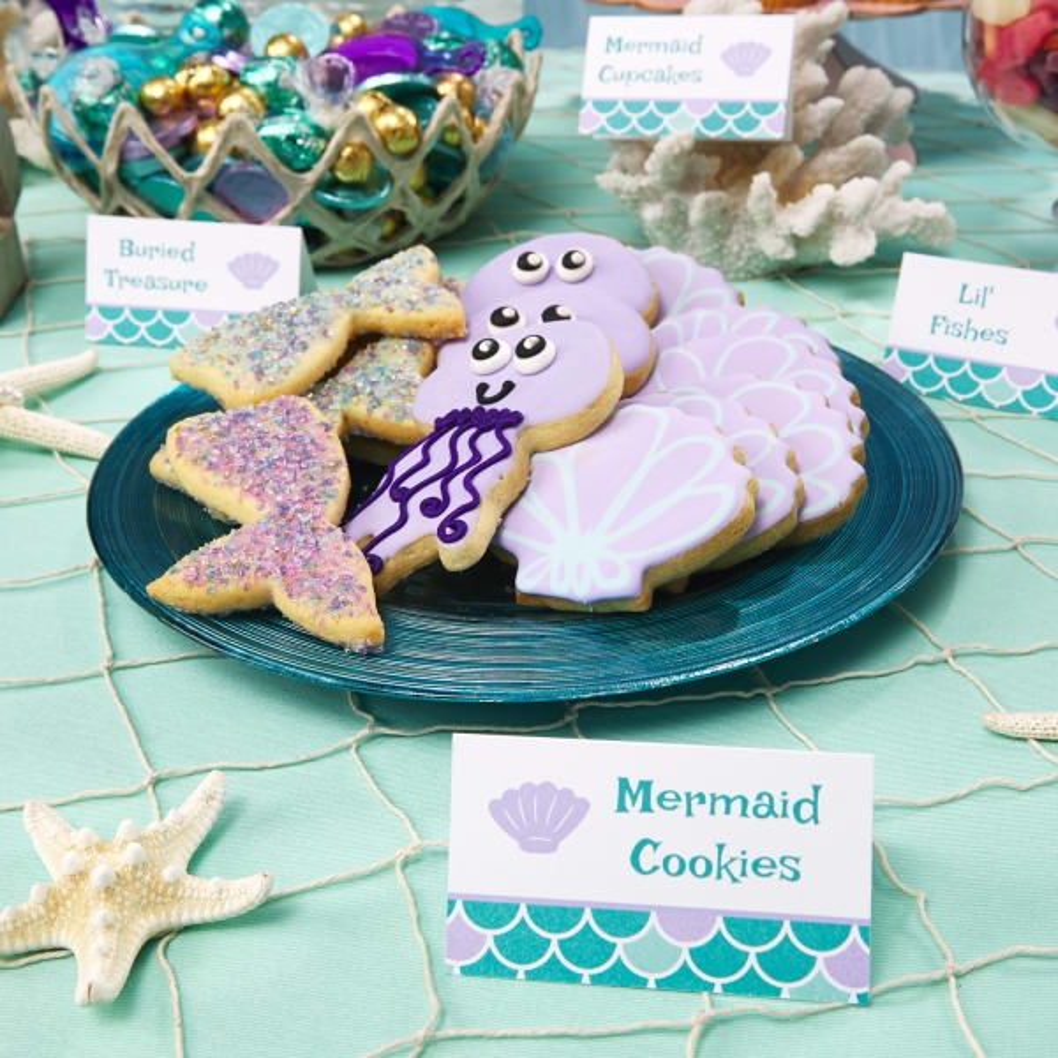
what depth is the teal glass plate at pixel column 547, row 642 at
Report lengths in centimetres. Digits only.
52.1
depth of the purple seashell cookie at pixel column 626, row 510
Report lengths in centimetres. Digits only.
54.2
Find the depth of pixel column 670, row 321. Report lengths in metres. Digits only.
0.650
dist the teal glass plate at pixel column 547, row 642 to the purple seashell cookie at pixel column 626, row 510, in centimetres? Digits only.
4.8
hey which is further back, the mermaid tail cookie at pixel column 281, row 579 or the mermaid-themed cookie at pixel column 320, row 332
mermaid-themed cookie
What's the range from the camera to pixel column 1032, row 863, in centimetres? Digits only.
49.5
